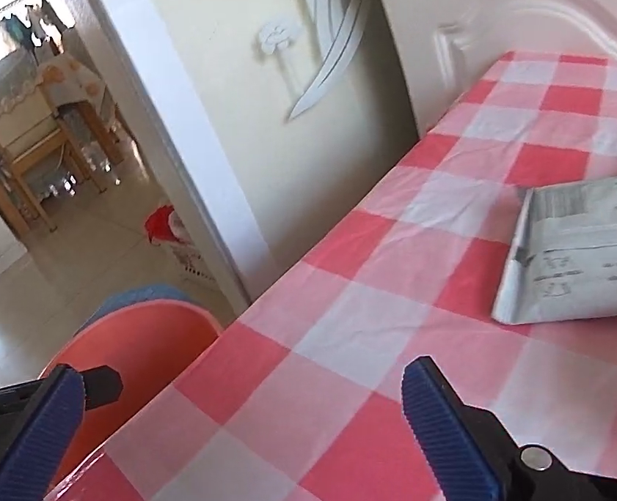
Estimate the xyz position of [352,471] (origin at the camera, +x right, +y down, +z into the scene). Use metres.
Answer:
(0.022, 0.096, 0.179)

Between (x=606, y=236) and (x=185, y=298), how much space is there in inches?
18.77

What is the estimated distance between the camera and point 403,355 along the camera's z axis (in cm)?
21.7

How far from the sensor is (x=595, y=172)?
0.263 m

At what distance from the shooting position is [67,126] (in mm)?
2099

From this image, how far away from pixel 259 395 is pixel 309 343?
0.132ft

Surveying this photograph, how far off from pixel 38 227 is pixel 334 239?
7.989 feet

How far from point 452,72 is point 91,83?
7.948ft

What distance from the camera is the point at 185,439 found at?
216 mm

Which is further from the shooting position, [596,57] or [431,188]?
[596,57]

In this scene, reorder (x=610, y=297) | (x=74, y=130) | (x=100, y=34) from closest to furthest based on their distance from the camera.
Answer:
(x=610, y=297) < (x=100, y=34) < (x=74, y=130)

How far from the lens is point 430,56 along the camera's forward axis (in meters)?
0.530

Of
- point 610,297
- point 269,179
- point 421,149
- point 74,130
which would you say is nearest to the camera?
point 610,297

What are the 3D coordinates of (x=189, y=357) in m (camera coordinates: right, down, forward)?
(-0.123, 0.113, 0.452)

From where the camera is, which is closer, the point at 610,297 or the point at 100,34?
the point at 610,297

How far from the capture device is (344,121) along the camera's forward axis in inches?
25.67

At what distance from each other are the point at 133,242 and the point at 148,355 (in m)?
1.364

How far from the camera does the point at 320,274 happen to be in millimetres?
284

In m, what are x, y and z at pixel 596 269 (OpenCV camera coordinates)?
(0.141, 0.009, 0.186)

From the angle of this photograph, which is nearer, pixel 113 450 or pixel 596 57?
pixel 113 450

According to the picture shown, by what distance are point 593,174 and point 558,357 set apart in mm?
150

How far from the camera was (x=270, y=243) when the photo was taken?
23.94 inches

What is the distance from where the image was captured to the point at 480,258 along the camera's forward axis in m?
0.247
